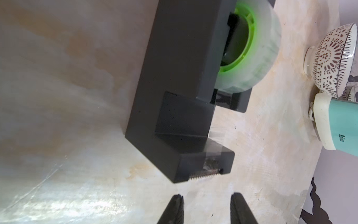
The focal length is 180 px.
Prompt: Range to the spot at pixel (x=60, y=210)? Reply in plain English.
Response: Around 108mm.

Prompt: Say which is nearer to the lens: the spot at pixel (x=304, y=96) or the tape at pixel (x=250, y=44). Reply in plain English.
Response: The tape at pixel (x=250, y=44) sits closer.

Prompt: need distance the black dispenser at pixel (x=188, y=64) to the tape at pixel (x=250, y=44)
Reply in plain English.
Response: About 29mm apart.

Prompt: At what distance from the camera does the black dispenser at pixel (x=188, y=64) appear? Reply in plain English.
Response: 79mm, roughly.

